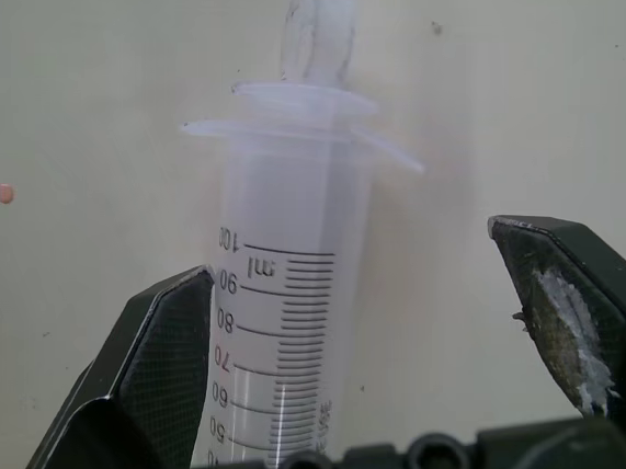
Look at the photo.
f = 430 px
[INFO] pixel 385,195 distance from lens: 0.127 meters.
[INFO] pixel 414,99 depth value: 0.127 meters.
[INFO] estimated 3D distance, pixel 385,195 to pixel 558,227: 0.055 meters.
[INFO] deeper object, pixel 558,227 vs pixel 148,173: Pixel 148,173.
